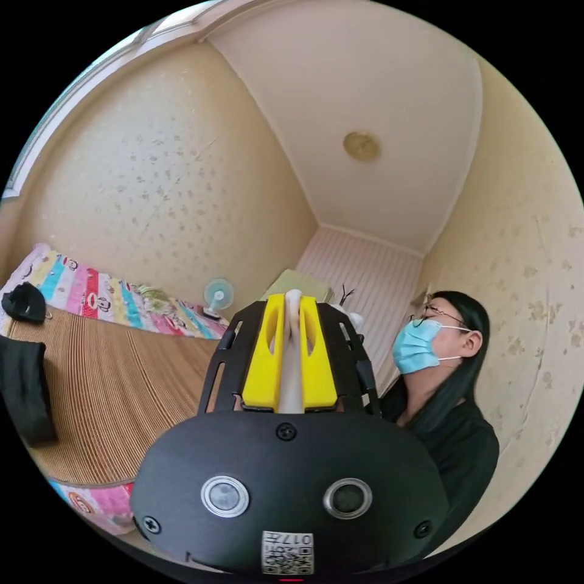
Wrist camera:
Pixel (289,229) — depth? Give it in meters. Around 3.49 m.
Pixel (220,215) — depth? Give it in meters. Around 2.19 m.
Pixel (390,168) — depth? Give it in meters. Around 1.87 m.
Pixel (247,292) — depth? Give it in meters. Around 3.30 m.
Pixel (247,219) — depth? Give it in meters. Around 2.59 m.
